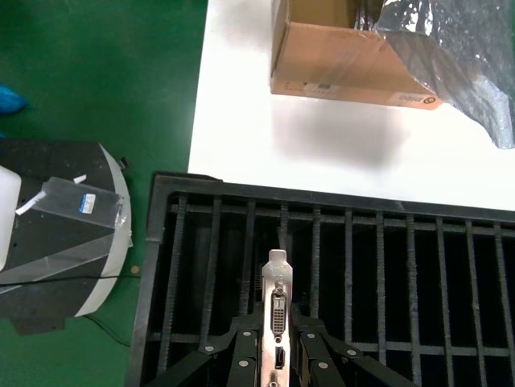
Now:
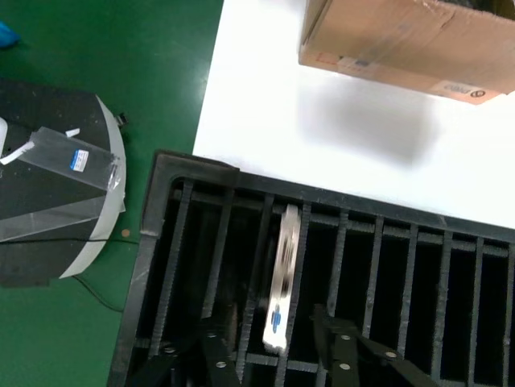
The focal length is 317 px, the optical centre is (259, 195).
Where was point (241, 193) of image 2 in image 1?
[227, 201]
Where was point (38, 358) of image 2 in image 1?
out of view
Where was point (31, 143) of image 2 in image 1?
[43, 192]
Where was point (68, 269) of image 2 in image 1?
[83, 307]
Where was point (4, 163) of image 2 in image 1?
[19, 213]
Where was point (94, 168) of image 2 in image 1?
[101, 209]
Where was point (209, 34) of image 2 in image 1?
[197, 78]
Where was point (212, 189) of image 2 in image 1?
[203, 201]
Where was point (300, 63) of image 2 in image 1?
[272, 93]
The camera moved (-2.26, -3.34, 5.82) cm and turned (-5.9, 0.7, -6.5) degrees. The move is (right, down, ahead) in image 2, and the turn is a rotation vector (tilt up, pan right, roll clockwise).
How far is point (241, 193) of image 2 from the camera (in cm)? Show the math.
Match in image 1: (227, 201)
Lens distortion: small
With the camera's turn undone = (227, 201) rotated by (5.9, -0.7, 6.5) degrees = (224, 164)
Shift in y = 164 - 193 = -29 px
Pixels from centre = 164 - 195 = -31 px
Depth = (focal length * move down - pixels from centre * move ahead) / shift = (317 * (-3.34) - (-31) * 5.82) / (-29) = (-1058.78 - (-180.42)) / (-29) = -878.36 / (-29) = 30.3 cm
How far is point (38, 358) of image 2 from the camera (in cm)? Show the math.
Match in image 1: out of view, so can't triangulate
Estimated depth ~ 95.5 cm
